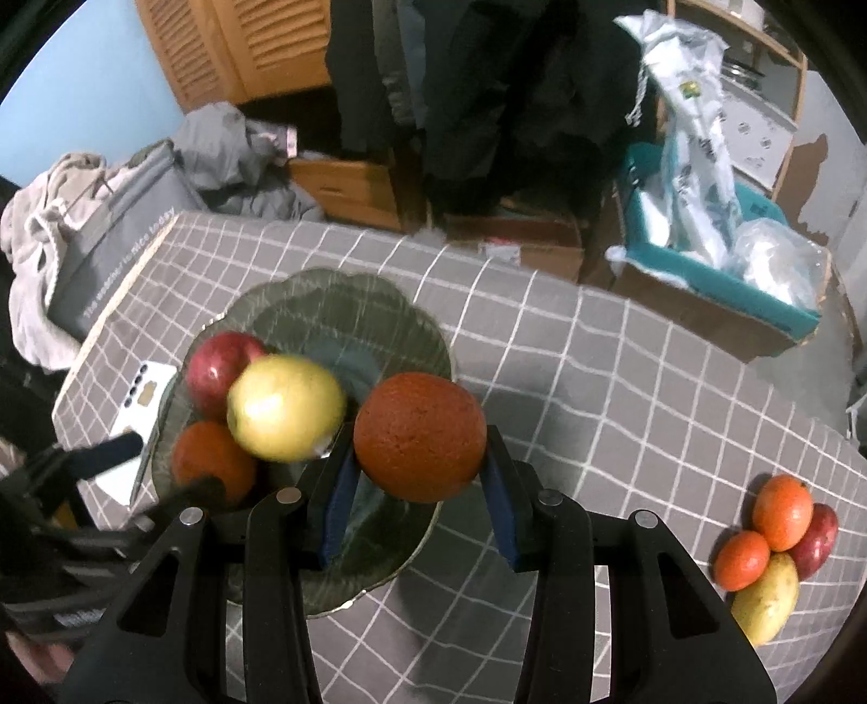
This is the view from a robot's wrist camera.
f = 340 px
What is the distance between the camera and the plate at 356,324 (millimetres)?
265mm

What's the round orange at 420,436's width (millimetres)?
41mm

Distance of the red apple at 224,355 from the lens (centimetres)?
20.8cm

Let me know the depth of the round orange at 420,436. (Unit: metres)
0.093m

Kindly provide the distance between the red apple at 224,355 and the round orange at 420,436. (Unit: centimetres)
18.1cm

